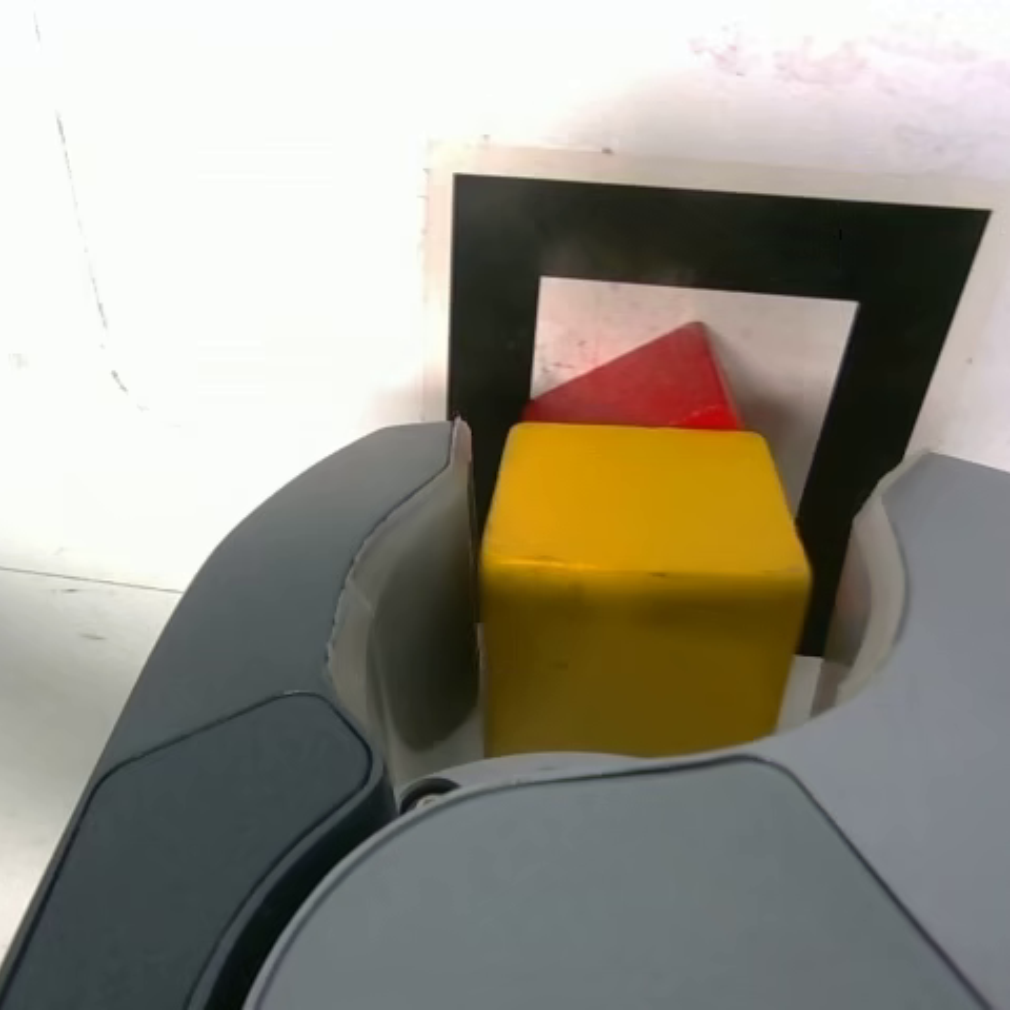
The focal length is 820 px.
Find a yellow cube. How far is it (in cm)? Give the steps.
Location: (647, 567)
Opposite edges: (482, 589), (806, 589)
Size in pixels = 806 - 482 = 324 px
True size ≈ 3.9 cm
Distance = focal length · true size / size in pixels = 820 · 3.9 / 324 = 9.9 cm
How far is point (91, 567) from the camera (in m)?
0.221
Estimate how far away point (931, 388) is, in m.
0.164
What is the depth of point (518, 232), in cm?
16.0
